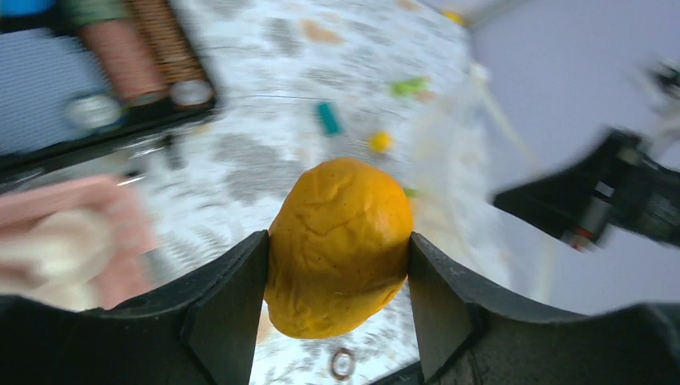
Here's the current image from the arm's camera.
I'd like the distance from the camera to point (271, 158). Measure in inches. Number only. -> 17.2
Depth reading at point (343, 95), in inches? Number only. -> 21.5
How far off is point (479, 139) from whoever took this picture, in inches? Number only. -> 32.1
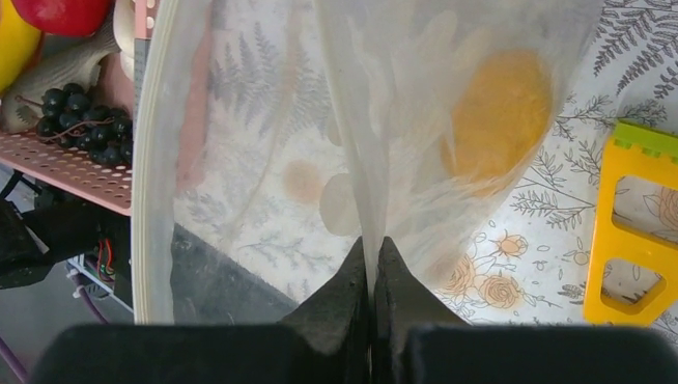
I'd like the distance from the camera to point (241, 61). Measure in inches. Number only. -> 15.8
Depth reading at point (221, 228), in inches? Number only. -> 18.1
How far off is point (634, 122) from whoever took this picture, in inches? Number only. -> 10.4
